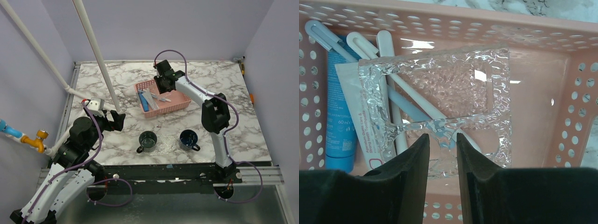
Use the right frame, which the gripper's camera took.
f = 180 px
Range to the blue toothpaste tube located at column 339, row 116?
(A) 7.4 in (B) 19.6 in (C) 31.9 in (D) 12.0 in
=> (A)
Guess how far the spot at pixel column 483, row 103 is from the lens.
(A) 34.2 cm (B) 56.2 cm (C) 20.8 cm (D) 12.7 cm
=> (C)
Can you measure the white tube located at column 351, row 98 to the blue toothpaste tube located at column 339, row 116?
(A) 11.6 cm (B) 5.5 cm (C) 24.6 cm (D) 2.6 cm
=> (D)
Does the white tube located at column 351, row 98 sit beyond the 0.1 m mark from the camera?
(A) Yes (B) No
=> (A)
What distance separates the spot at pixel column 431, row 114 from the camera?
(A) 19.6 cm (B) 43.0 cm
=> (A)
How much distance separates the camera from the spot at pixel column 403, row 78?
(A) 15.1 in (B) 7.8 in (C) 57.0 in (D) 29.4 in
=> (B)
